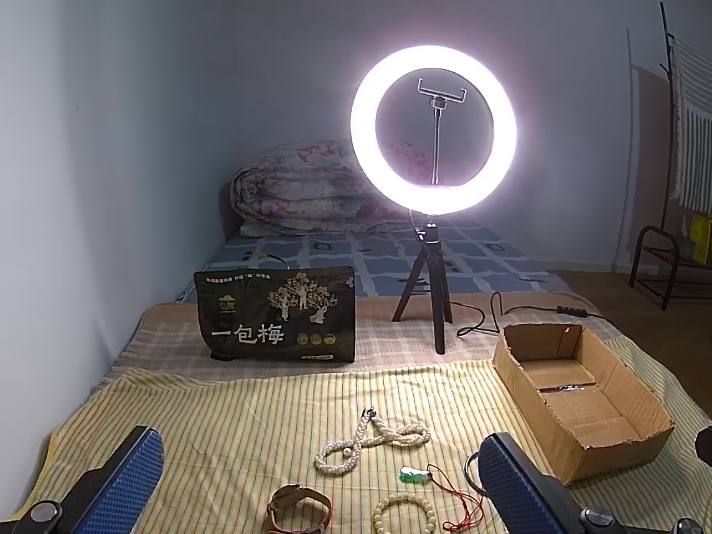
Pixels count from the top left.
the black printed bag at (x=252, y=310) width: 0.133 meters.
the black printed bag at (x=252, y=310) major axis length: 0.236 meters.
the black printed bag at (x=252, y=310) range from camera: 0.562 meters.
depth of the tripod at (x=432, y=254): 0.587 meters.
closer to viewer the cardboard box at (x=594, y=420) vs the brown leather watch at (x=290, y=493): The brown leather watch.
